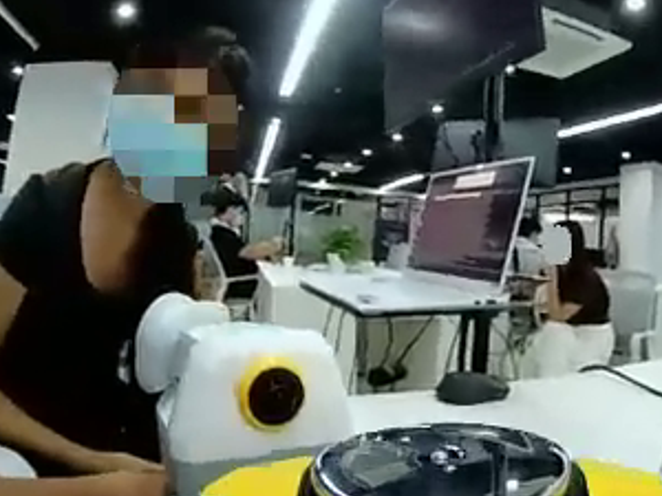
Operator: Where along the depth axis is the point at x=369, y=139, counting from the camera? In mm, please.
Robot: about 5610 mm
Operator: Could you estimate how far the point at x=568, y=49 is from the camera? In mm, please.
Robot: about 2867 mm
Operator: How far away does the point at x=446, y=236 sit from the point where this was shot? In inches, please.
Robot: about 35.2 in
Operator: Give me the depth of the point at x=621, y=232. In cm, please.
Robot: about 510.1 cm
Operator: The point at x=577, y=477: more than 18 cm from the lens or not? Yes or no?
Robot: no
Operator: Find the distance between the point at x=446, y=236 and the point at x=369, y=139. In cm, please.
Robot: about 489.6 cm
